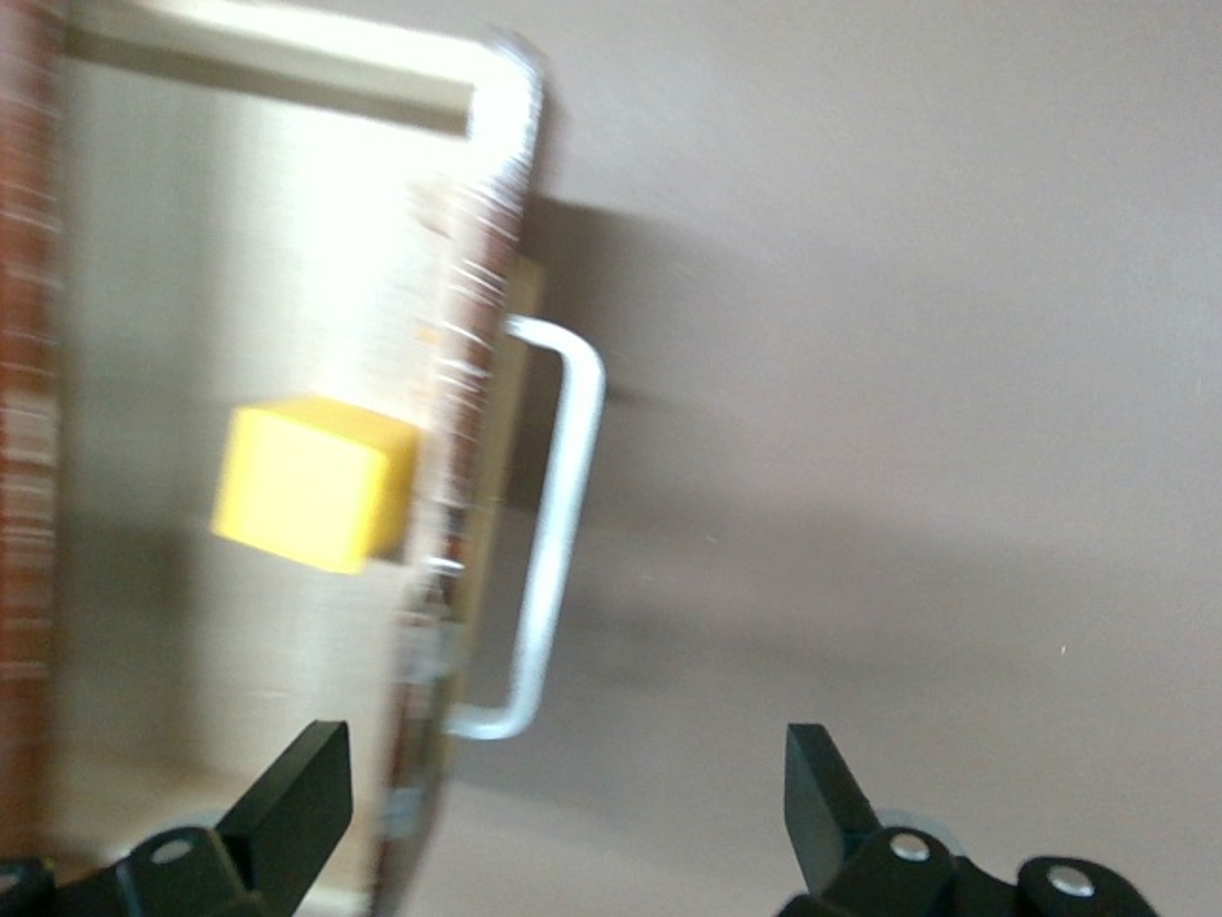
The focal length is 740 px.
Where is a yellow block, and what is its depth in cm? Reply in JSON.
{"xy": [316, 478], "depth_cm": 25.0}
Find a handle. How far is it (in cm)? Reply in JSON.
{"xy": [489, 725], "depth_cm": 29.5}
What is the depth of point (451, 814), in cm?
47.4
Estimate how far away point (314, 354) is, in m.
0.287
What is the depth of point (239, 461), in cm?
25.3
